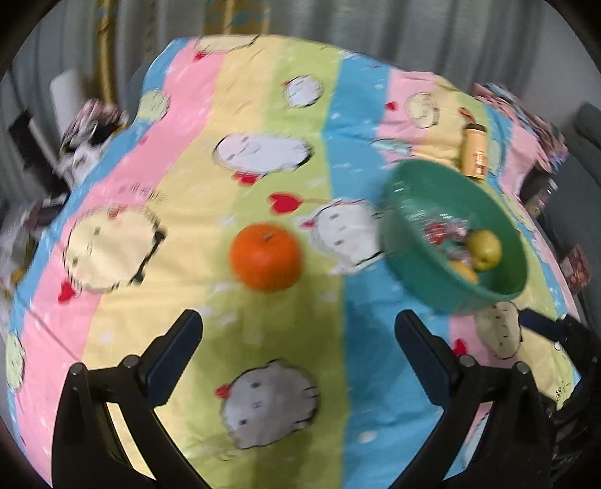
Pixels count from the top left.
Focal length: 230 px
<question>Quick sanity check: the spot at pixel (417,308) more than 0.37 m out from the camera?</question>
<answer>no</answer>
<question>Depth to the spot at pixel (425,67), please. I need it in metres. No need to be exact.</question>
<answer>0.66 m</answer>
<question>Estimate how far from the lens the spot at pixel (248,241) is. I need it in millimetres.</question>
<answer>183 mm</answer>
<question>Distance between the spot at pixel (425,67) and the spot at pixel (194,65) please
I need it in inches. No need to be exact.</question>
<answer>36 in</answer>
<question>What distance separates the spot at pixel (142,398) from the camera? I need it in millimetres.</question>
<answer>45 mm</answer>
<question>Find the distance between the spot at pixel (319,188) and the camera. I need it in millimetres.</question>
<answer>313 mm</answer>
